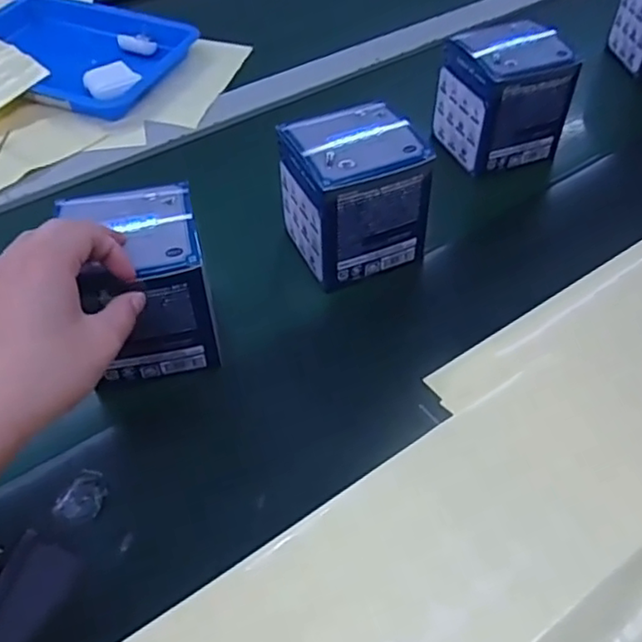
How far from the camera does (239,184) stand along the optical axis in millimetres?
607

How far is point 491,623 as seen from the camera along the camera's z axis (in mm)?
300

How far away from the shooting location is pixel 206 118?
1.981 ft

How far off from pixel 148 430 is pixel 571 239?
58.1cm

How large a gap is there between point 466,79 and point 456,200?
99 mm

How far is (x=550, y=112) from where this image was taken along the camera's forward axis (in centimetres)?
52.3

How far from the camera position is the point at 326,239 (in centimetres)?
43.0

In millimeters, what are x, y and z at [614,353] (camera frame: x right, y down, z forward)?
(192, 22, 418)

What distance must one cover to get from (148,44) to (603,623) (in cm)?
66.4

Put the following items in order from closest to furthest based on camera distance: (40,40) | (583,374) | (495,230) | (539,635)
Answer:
(539,635) → (583,374) → (495,230) → (40,40)

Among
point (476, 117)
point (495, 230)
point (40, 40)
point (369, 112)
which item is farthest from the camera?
point (40, 40)

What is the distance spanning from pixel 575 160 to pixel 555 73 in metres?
0.302

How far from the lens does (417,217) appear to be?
446 millimetres

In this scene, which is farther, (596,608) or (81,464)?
(81,464)

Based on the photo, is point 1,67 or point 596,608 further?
point 1,67

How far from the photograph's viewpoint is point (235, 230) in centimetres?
60.6

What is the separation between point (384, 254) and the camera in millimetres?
457

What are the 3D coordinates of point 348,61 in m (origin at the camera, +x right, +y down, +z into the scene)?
(0.030, -0.275, 0.676)

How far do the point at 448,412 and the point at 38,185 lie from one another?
0.396m

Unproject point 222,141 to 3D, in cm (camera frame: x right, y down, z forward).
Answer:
(-9.2, -16.7, 59.5)

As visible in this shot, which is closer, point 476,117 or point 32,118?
point 476,117

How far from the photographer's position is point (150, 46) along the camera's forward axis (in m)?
0.683

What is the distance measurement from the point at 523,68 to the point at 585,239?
337 mm
